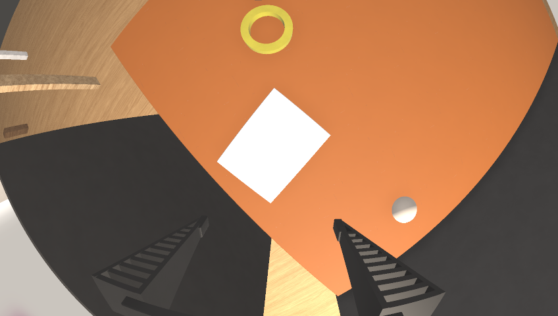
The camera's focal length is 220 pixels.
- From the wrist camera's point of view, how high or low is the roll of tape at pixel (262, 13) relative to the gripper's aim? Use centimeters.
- Up 28.8 cm
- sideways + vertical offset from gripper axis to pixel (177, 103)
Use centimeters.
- Left 23.8 cm and up 9.6 cm
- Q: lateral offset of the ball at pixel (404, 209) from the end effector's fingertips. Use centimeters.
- Right 29.5 cm
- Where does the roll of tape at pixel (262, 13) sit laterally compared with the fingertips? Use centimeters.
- Left 3.7 cm
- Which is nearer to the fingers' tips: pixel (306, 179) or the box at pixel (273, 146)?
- The box at pixel (273, 146)
